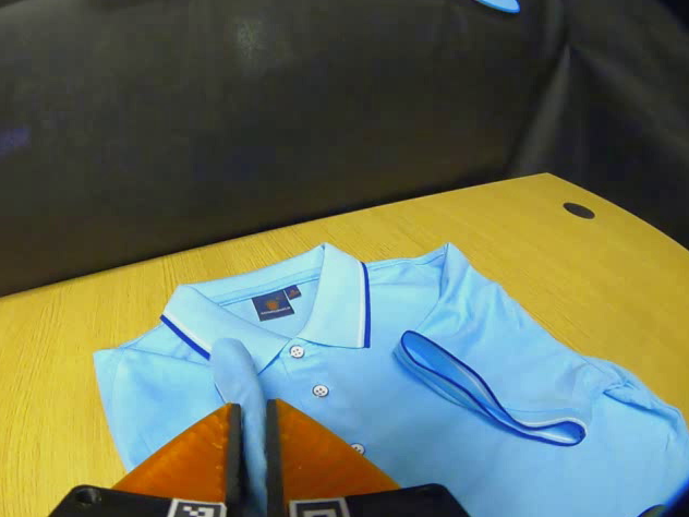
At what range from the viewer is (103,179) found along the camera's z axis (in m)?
0.252

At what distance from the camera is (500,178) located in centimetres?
53.9

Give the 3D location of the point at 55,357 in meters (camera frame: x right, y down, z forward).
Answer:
(-0.226, 0.092, 0.196)

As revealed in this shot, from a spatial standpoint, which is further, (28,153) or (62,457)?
(28,153)

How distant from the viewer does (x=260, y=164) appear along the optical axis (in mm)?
327

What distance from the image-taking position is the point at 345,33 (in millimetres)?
284

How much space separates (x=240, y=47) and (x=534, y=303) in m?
0.360

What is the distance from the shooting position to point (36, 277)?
26.3 cm

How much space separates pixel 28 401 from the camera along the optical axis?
0.152m

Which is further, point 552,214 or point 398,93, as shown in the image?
point 552,214

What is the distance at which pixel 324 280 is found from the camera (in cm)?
27.4

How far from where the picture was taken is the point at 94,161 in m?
0.239

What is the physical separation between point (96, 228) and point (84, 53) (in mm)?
194

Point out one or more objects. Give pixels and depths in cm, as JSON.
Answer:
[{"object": "shirt", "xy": [433, 412], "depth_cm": 18.2}, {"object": "black cloth wall", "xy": [215, 118], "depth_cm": 27.6}]

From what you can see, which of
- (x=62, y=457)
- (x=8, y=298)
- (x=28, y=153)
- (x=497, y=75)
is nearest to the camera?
(x=62, y=457)

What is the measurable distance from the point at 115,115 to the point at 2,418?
29.9 cm

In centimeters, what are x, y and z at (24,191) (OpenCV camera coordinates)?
(-28.3, -7.5, 21.1)

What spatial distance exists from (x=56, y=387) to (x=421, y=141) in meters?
0.473
